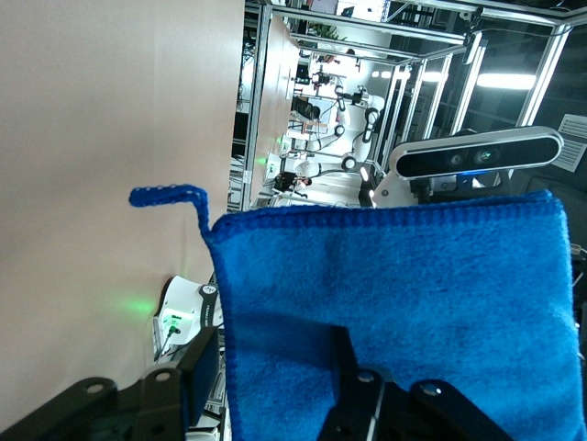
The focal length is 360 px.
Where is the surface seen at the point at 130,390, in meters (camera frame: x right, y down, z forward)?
(-0.053, 0.054, 0.114)

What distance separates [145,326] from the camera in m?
0.880

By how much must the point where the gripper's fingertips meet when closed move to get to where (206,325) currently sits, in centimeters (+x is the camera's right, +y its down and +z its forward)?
(-23.9, 21.9, 82.3)

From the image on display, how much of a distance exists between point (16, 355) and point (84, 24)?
45.3 centimetres

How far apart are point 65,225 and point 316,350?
51.1cm

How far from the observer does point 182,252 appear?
1081 mm

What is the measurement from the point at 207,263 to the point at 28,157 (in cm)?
100.8

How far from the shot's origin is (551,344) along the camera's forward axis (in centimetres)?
13.9

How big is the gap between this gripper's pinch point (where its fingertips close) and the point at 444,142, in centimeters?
17.3

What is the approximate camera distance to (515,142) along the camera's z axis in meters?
0.222

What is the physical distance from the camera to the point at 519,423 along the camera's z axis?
5.60 inches

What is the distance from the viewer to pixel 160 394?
0.345ft

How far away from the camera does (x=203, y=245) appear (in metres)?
1.305

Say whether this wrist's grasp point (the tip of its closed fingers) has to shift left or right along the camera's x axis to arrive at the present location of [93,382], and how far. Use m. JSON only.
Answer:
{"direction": "left", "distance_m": 0.052}

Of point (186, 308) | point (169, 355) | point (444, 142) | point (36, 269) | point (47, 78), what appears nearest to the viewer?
point (444, 142)

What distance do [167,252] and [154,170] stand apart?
254 millimetres

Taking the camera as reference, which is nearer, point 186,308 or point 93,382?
point 93,382

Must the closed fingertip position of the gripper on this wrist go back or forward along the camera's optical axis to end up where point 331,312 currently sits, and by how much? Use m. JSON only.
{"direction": "back", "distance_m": 0.026}

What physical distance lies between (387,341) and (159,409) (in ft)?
0.282

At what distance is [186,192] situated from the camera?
0.133m

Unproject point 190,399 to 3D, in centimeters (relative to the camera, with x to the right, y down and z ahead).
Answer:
(-3.6, 5.9, 12.0)

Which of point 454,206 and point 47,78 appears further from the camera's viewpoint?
point 47,78

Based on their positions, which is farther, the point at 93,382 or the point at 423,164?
the point at 423,164

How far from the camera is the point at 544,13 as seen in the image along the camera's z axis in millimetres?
1306

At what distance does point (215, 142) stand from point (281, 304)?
117.2cm

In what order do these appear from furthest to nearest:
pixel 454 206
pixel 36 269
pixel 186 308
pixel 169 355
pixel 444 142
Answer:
1. pixel 169 355
2. pixel 186 308
3. pixel 36 269
4. pixel 444 142
5. pixel 454 206

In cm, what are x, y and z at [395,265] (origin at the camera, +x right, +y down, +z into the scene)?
(3.7, 1.5, 13.4)
